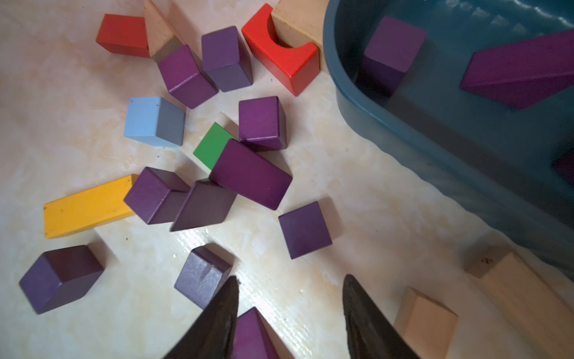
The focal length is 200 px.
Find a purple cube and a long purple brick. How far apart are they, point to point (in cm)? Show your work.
Purple cube: at (64, 272), depth ≈ 15.3 cm
Long purple brick: at (242, 172), depth ≈ 13.6 cm
Difference across the image ≈ 15.6 cm
Depth difference = 15.3 − 13.6 = 1.7 cm
Straight-line distance = √(difference across the image² + depth difference²) = √(15.6² + 1.7²) = 15.7 cm
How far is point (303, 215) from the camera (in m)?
0.141
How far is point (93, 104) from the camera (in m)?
0.203
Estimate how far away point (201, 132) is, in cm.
17.9
